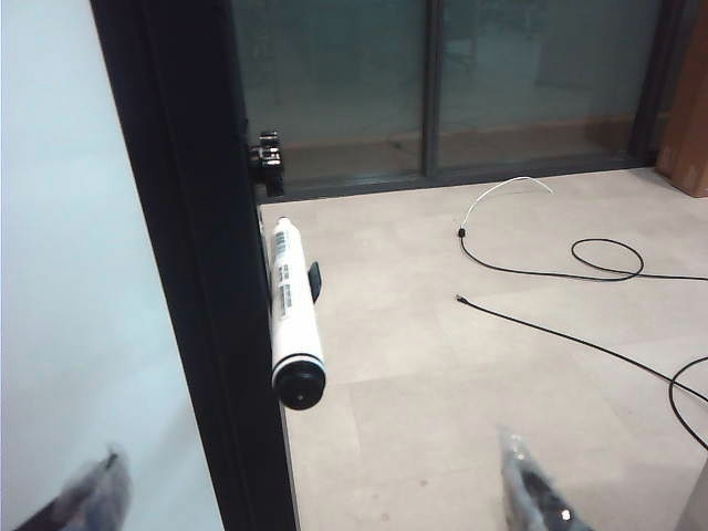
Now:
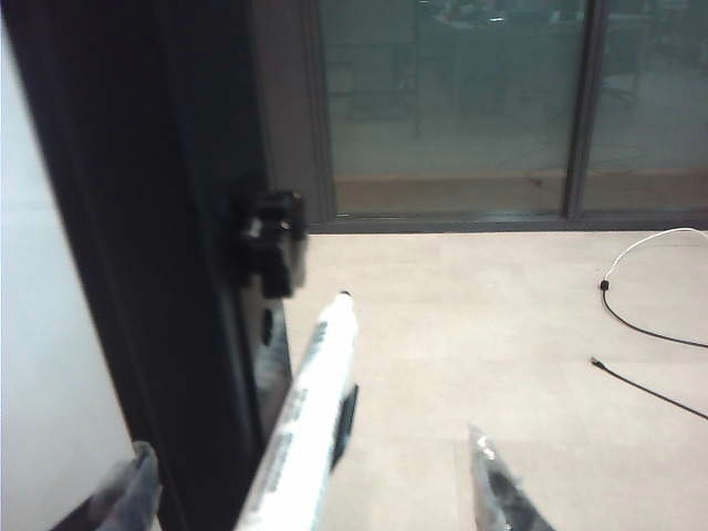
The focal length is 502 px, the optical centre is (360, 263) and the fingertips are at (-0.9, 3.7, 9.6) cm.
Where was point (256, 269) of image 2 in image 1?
[261, 179]
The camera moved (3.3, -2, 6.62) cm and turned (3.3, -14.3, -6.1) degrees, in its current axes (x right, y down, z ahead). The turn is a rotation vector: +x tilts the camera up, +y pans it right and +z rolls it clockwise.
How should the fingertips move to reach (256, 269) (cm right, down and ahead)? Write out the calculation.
Match in image 1: (261, 179)
Lens distortion: small
With the camera's turn undone = (261, 179) rotated by (-3.3, 14.3, 6.1) degrees = (395, 206)
Shift in x = 395 − 256 = 139 px
Pixels from centre = 395 − 360 = 35 px
Depth = (focal length × move right − pixels from centre × move ahead) / shift = (502 × 3.3 − 35 × 6.62) / 139 = (1656.6 − 231.7) / 139 = 1424.9 / 139 = 10.3 cm
Right of the camera = (x − centre x) × depth / focal length = (256 − 360) × 10.3 / 502 = -2.1 cm
Down from the camera = (y − centre y) × depth / focal length = (269 − 263) × 10.3 / 502 = 0.1 cm
Offset = (right, down, depth) − fingertips = (-2.1, 0.1, 10.3) − (-0.9, 3.7, 9.6) = (-1.2, -3.6, 0.7) cm
Would closing now pinch that exact spot? no
